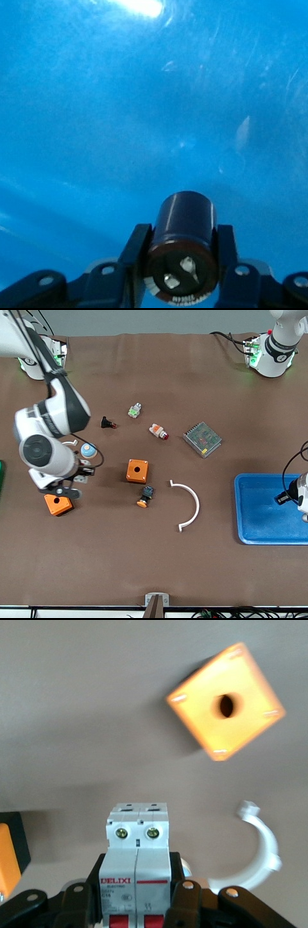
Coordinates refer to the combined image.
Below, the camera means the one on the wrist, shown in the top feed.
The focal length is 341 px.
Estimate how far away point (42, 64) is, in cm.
19.1
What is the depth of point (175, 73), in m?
0.196
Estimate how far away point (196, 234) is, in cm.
13.3
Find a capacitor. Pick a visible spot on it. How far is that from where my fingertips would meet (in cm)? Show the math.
Where the fingertips would meet: at (183, 257), depth ≈ 16.4 cm
Capacitor: at (182, 245), depth ≈ 12.8 cm
Forward = object depth - fingertip depth = 12.8 - 16.4 = -3.6 cm
Right of the fingertips ≈ 0.2 cm
Down from the fingertips ≈ -1.8 cm
Total distance = √(forward² + right² + down²) = √((-3.6)² + 0.2² + (-1.8)²) = 4.0 cm
